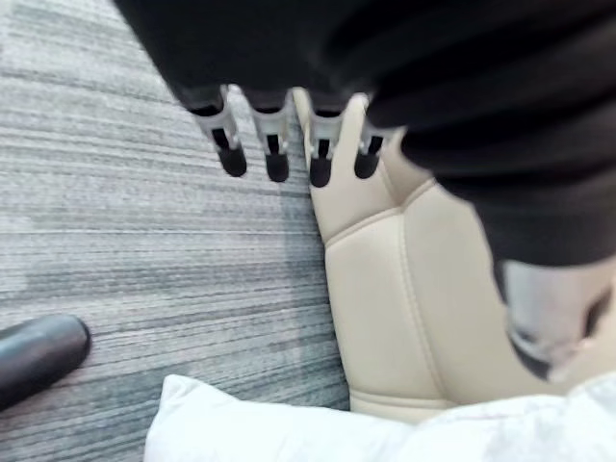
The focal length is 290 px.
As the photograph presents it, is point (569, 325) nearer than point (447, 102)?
No

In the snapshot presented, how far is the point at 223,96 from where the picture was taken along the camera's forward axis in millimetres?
115

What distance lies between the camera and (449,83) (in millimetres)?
74

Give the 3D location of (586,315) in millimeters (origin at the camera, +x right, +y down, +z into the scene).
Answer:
(125, 35, 132)

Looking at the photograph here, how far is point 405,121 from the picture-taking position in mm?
87

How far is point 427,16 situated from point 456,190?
57mm

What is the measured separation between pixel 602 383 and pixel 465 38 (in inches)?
6.21

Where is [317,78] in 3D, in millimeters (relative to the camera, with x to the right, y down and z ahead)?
(1, -47, 84)

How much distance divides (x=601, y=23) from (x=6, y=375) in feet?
1.37

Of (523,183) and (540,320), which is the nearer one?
(523,183)

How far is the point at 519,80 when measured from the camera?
0.07 metres

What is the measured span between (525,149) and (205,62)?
0.09 metres

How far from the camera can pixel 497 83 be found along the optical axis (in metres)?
0.07

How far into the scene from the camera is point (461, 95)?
7.4 cm

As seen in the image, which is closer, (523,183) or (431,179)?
(523,183)

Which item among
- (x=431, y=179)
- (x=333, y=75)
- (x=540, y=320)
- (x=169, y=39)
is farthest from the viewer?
(x=431, y=179)

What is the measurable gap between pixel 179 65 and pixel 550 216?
117mm

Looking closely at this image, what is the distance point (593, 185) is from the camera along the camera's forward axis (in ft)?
0.27

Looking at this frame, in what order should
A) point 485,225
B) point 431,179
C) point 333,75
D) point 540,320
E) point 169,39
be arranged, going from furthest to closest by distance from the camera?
point 431,179
point 540,320
point 485,225
point 333,75
point 169,39

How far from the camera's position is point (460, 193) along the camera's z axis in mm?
103

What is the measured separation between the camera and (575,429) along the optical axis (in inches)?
4.65

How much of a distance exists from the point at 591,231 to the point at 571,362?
0.319 feet

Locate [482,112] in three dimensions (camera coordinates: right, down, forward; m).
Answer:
(0.045, -0.034, 0.076)
